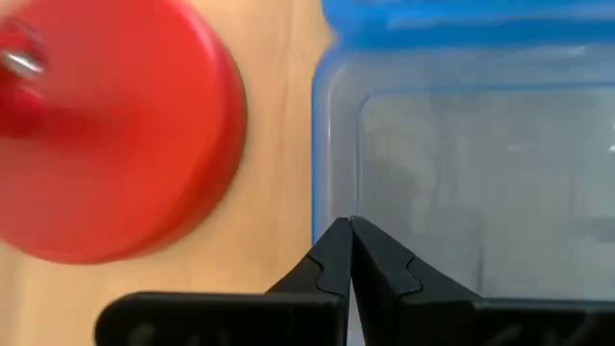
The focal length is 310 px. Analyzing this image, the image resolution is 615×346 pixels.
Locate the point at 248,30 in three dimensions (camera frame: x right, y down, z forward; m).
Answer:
(-0.035, -0.082, 0.175)

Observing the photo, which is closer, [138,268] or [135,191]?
[135,191]

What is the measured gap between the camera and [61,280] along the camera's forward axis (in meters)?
0.167

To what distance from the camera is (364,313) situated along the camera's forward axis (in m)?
0.081

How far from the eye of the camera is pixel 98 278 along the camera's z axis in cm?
16.6

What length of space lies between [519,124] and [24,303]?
0.277 m

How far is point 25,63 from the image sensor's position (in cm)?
10.9

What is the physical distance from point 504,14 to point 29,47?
0.612ft

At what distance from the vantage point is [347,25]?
145 millimetres

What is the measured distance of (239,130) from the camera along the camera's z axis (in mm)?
157

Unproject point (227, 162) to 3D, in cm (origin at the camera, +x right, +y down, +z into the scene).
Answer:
(-4.1, -0.7, 15.3)

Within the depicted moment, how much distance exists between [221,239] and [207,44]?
0.321 ft

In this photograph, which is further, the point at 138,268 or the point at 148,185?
the point at 138,268

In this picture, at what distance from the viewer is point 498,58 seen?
0.520ft

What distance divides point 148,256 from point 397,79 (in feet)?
0.530

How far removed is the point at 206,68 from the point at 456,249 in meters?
0.150

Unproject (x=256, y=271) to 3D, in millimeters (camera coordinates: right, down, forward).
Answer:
(-28, 49, 160)

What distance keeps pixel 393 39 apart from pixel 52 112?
0.553 feet

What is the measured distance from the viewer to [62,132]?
0.147 metres

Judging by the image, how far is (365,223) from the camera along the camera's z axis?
99 millimetres
